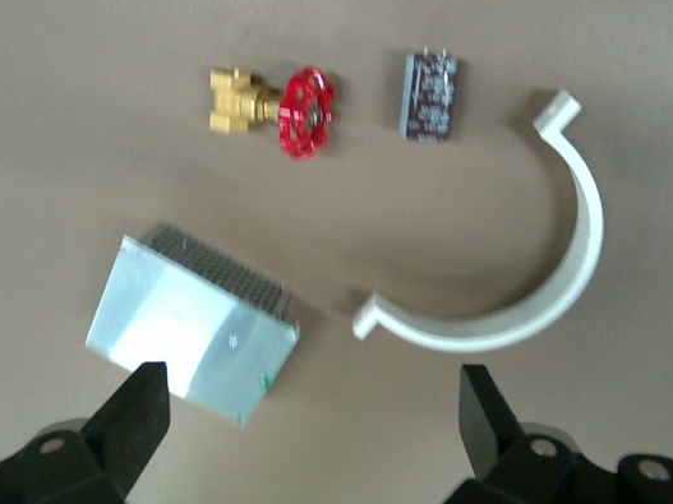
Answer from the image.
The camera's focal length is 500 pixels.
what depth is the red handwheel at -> The depth is 26.7 centimetres.
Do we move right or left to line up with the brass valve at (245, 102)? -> Left!
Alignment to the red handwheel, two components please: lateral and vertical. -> Just 1.1 centimetres to the left and 10.1 centimetres up.
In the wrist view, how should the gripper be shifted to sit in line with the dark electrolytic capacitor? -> 5.6 centimetres to the right and 12.1 centimetres up, then it's aligned.
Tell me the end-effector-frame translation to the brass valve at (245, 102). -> In the end effector's own frame, reaching the brass valve at (245, 102) takes a move of 4.7 centimetres to the left, 10.9 centimetres up and 13.2 centimetres forward.
